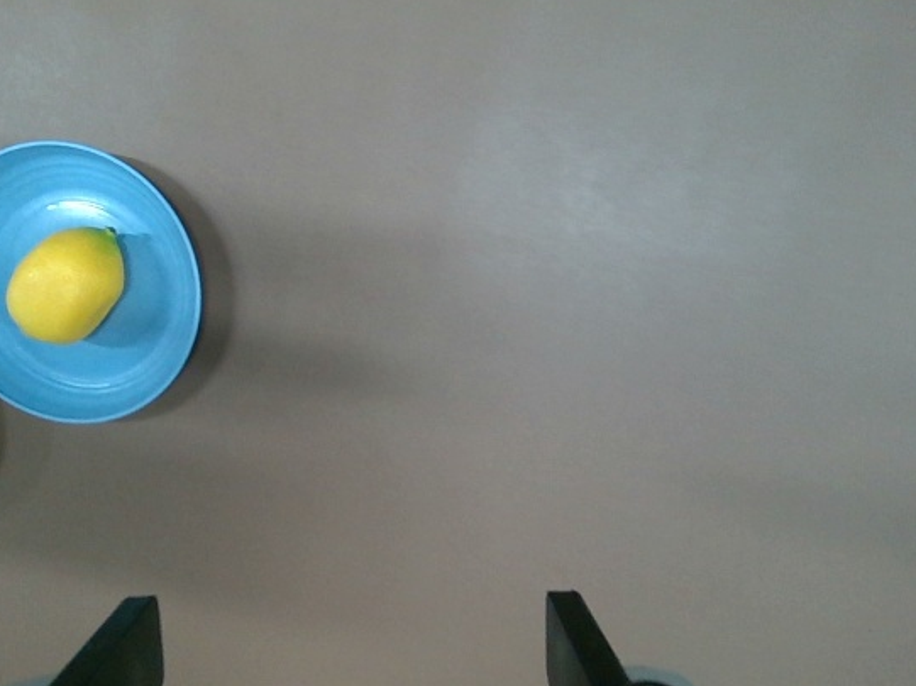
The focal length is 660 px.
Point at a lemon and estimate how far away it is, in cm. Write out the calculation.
Pixel: (65, 285)
Opposite edges: (22, 330), (115, 237)
Size in pixels = √((115 − 22)² + (330 − 237)²) = 132 px
Physical size ≈ 8.6 cm
Depth = focal length × physical size / size in pixels = 660 × 8.6 / 132 = 43.0 cm
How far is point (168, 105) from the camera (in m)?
0.451
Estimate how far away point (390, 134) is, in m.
0.443
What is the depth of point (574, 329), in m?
0.458
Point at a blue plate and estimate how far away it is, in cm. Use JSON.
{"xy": [27, 192], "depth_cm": 45.4}
